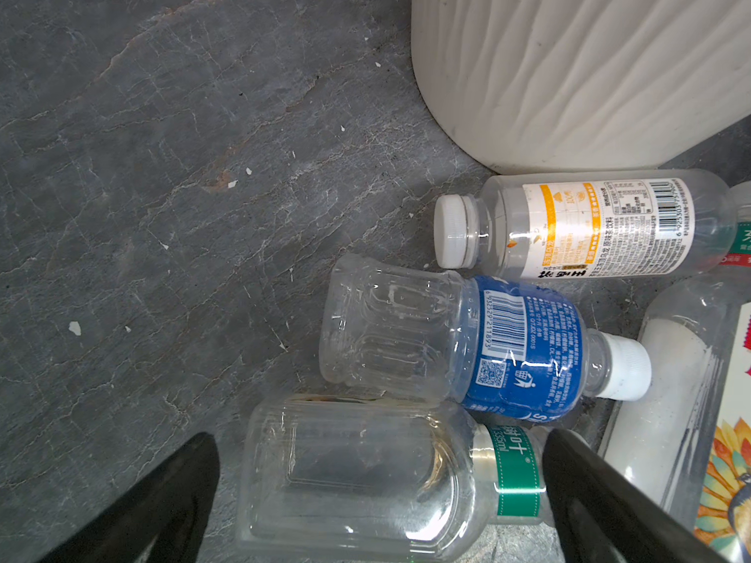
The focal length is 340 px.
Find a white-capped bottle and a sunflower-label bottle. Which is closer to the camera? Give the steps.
White-capped bottle: pixel (590, 224), depth ≈ 16.7 cm
Sunflower-label bottle: pixel (713, 444), depth ≈ 13.9 cm
Comparison: 13.9 < 16.7
Closer: sunflower-label bottle
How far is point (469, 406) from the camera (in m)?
0.162
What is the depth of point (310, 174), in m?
0.236
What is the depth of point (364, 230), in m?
0.227
